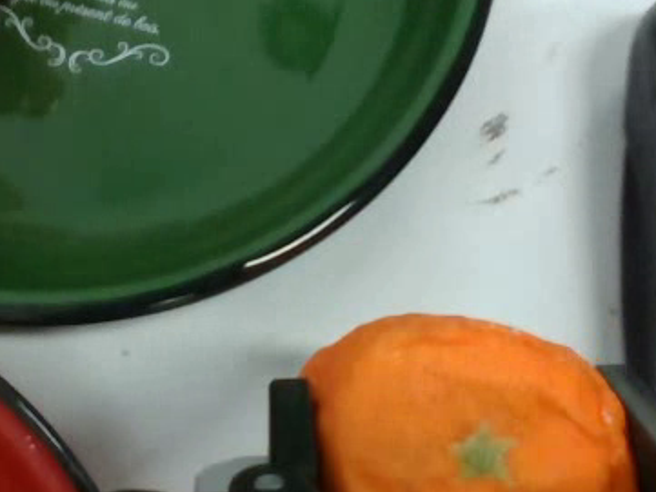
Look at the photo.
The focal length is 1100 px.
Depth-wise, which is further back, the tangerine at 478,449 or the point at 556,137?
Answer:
the point at 556,137
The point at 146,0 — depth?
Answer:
30.1 cm
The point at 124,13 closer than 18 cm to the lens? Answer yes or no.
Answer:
no
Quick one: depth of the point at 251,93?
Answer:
29.3 cm
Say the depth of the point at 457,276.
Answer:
28.4 cm
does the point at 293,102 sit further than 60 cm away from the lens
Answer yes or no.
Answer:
no
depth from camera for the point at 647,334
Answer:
26.2 cm
